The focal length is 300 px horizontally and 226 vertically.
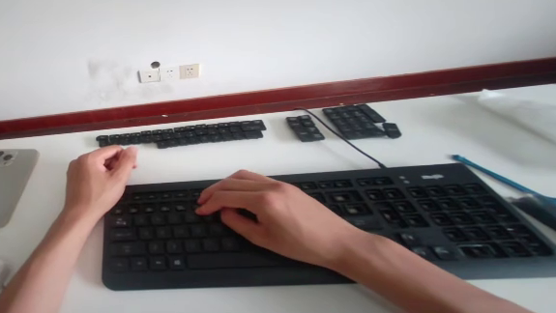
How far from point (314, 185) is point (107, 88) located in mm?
1158

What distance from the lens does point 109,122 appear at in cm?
131.5

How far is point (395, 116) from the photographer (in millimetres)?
555

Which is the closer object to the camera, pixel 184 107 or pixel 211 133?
pixel 211 133

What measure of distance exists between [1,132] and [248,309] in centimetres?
161.9

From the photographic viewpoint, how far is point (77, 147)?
16.00 inches

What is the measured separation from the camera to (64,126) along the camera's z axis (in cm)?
127.3

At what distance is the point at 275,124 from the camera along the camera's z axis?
510 mm

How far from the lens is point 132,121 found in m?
1.35

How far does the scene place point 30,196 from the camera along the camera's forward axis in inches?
13.08

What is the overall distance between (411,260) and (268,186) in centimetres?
12.5

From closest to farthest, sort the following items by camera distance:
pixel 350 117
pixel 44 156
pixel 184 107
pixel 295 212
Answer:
pixel 295 212 < pixel 44 156 < pixel 350 117 < pixel 184 107

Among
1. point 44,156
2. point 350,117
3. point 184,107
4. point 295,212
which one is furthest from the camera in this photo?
point 184,107

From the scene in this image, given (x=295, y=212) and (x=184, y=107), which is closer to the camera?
(x=295, y=212)

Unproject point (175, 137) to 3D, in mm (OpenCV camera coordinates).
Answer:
(-142, -33, 448)

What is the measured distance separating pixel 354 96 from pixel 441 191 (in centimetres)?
126.7

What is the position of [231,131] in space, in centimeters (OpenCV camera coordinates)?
(-6.2, -4.7, 47.5)

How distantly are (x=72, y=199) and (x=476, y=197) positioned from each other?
17.30 inches

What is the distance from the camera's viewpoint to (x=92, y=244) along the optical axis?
302 mm

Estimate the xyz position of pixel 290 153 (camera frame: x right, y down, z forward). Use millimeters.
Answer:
(15, -6, 466)

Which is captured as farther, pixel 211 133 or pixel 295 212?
pixel 211 133

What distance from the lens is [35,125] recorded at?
1.23m

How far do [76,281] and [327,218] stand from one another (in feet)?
0.84
